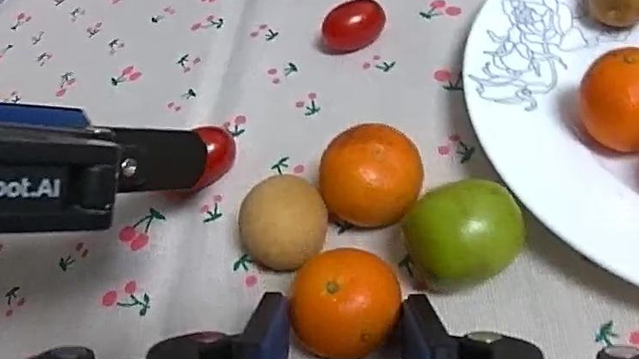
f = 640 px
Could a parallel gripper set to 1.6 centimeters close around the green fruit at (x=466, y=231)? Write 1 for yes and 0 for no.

0

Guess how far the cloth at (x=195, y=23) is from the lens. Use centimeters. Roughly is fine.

about 31 centimeters

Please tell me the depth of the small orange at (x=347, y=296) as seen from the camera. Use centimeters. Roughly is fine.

about 14 centimeters

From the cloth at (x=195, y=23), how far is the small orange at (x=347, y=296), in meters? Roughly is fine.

about 0.21 meters

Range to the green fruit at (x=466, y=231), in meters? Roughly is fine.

about 0.16 meters

